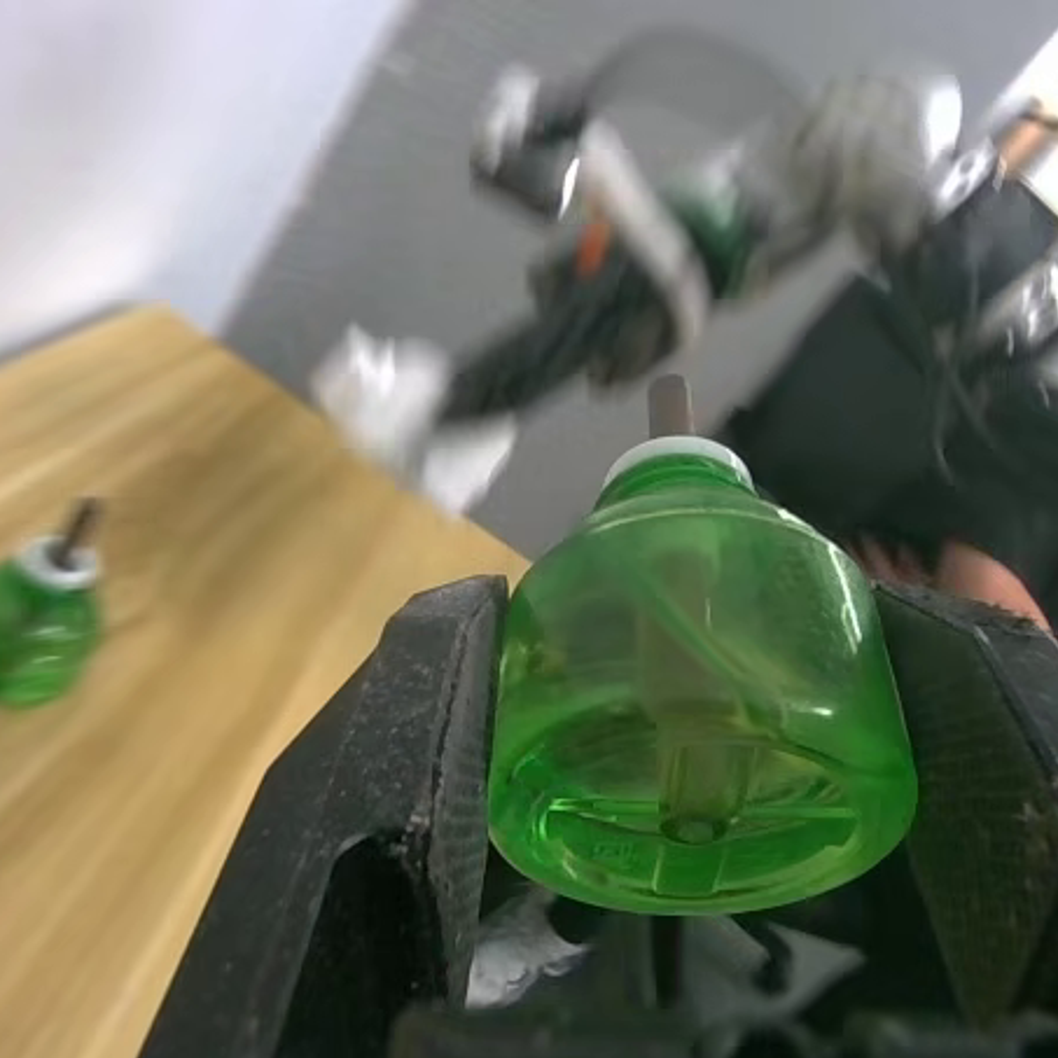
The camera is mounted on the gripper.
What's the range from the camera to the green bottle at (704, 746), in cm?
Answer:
It's 8.5 cm away.
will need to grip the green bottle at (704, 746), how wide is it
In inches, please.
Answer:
Something like 1.5 in.
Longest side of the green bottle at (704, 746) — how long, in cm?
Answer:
It's 6.0 cm long.
